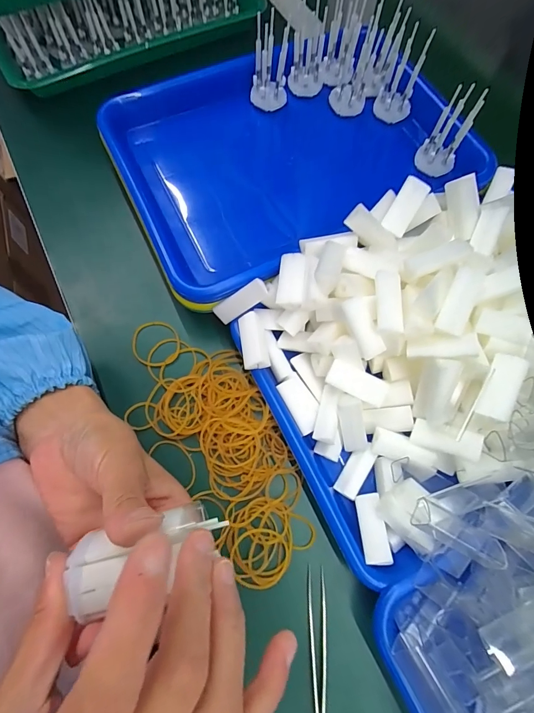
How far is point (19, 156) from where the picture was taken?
1.887ft

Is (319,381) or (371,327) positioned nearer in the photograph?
(371,327)

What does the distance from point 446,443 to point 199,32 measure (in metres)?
0.538

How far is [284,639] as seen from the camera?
0.512ft

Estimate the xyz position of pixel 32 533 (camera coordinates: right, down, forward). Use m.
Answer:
(-0.138, 0.104, 0.208)

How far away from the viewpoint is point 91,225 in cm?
69.0

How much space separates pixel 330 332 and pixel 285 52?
30.2 cm

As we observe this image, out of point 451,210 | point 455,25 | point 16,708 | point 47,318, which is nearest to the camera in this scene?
point 16,708

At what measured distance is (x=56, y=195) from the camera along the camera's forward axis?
64.0 cm

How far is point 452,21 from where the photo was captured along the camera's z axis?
57.3 centimetres

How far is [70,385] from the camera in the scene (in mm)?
239

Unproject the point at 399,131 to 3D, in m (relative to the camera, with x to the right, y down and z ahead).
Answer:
(0.150, -0.254, 0.399)

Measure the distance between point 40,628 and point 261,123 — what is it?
463 millimetres

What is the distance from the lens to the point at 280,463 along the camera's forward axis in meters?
0.278

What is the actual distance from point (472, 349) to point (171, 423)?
23.3 cm

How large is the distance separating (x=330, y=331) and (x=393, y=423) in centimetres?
8.6

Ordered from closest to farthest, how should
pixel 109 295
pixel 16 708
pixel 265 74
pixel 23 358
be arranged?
1. pixel 16 708
2. pixel 23 358
3. pixel 265 74
4. pixel 109 295

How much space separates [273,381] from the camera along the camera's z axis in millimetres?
287

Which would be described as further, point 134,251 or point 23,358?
point 134,251

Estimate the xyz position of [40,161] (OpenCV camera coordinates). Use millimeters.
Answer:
(-374, -322, 585)

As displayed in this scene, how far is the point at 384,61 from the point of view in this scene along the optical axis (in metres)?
0.377

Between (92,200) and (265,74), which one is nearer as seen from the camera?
(265,74)

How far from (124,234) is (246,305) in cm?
53.9
